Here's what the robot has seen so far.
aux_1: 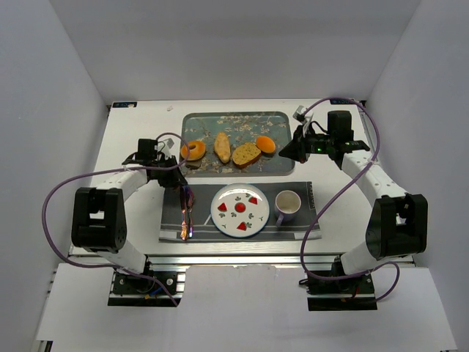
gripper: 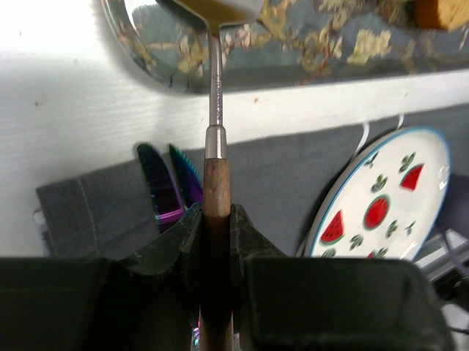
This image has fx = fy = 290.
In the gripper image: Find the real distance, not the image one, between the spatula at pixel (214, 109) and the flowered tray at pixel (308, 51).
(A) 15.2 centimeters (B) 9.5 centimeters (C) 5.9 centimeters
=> (B)
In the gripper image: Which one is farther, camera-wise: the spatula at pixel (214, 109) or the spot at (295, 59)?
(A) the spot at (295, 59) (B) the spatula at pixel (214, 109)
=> (A)
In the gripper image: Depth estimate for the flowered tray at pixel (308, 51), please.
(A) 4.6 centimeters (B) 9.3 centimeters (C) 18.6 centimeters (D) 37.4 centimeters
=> (C)
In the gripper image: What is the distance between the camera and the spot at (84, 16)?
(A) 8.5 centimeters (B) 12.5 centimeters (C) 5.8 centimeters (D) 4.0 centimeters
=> (B)
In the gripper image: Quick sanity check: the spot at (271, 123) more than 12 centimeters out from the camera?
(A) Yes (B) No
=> (A)
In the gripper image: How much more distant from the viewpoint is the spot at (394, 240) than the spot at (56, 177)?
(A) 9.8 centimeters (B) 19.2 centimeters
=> (B)
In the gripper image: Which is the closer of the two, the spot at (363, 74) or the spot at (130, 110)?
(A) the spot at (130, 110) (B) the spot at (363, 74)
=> (A)
